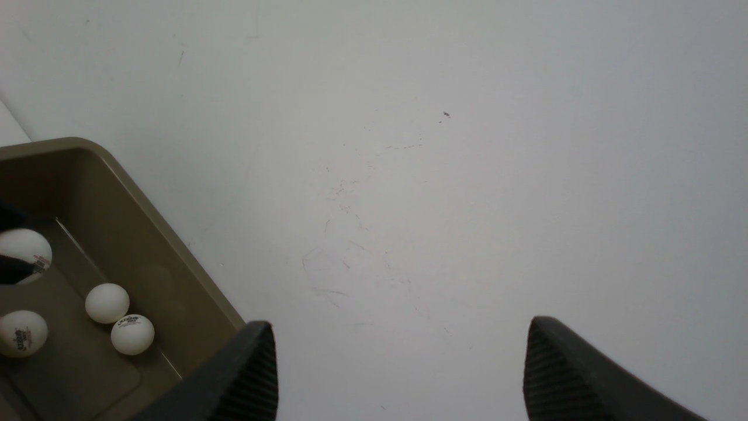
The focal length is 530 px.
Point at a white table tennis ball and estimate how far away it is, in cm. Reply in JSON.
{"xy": [133, 332], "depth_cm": 52.1}
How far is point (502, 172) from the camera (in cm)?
42.3
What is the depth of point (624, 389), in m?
0.084
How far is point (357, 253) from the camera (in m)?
0.494
